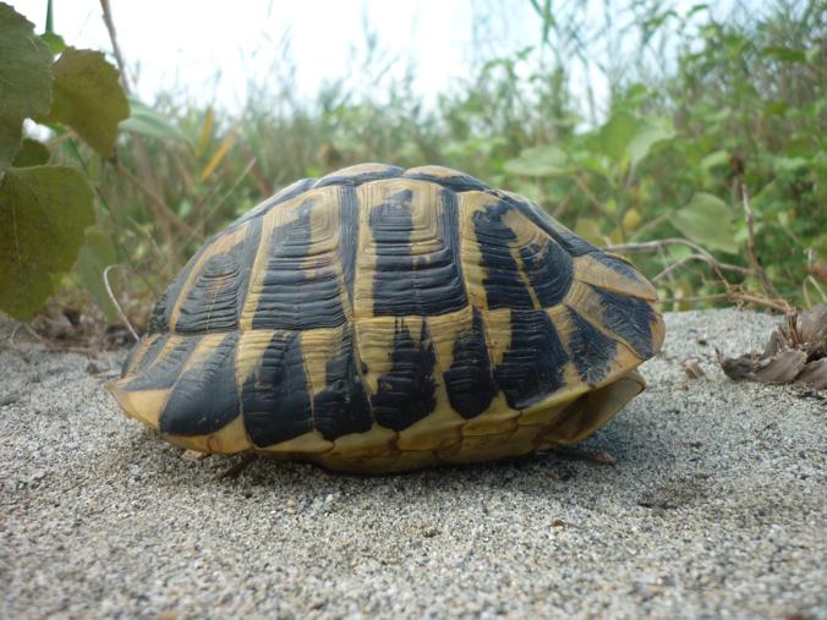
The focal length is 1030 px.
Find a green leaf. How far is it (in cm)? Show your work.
Pixel: (88, 98)
Edges: (70, 48), (109, 155)
Size in pixels = √((109 − 70)² + (155 − 48)²) = 114 px
Real size ≈ 4.1 cm
Depth = focal length × real size ÷ size in pixels = 1030 × 4.1 ÷ 114 = 37.0 cm
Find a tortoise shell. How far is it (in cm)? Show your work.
Pixel: (394, 325)
Edges: (130, 355), (658, 316)
Size in pixels = √((658 − 130)² + (355 − 316)²) = 529 px
Real size ≈ 15.7 cm
Depth = focal length × real size ÷ size in pixels = 1030 × 15.7 ÷ 529 = 30.6 cm
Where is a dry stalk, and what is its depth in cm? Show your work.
Pixel: (751, 247)
Edges: (740, 184), (784, 311)
Size in pixels = √((784 − 740)² + (311 − 184)²) = 134 px
Real size ≈ 5.7 cm
Depth = focal length × real size ÷ size in pixels = 1030 × 5.7 ÷ 134 = 43.8 cm
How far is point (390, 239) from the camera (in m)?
0.31
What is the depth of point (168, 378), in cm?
30.8
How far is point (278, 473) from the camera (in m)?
0.31
